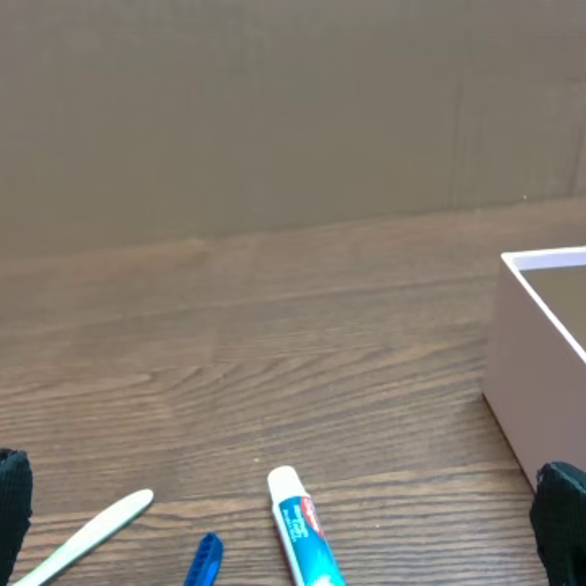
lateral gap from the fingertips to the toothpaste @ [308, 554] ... 0.5 inches right.
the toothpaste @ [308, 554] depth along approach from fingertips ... 3.6 inches.
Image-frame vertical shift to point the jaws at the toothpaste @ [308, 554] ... Down.
